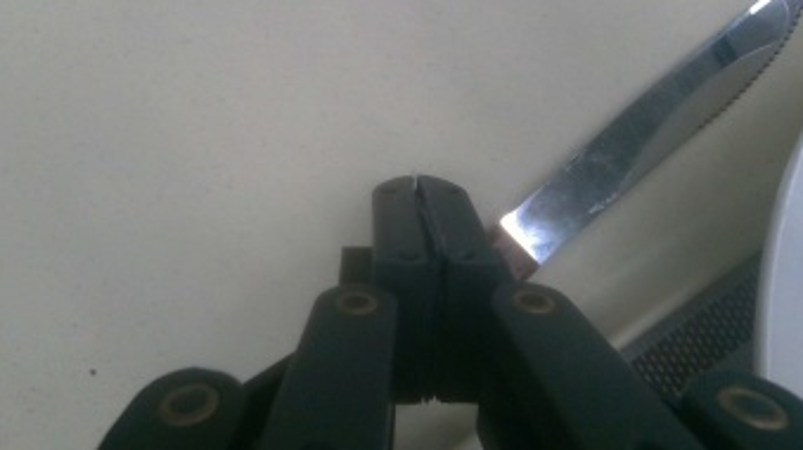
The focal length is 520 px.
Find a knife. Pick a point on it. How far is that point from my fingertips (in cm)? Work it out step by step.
Where the fingertips would meet: pixel (406, 212), depth ≈ 11.2 cm
Knife: pixel (650, 131), depth ≈ 12.9 cm
Ahead = object depth - fingertip depth = 12.9 - 11.2 = 1.7 cm
Right of the fingertips ≈ 6.3 cm
Down from the fingertips ≈ -1.9 cm
Distance = √(ahead² + right² + down²) = √(1.7² + 6.3² + (-1.9)²) = 6.8 cm
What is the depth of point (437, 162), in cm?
12.7
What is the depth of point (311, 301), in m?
0.12
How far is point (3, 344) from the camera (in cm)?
11.8
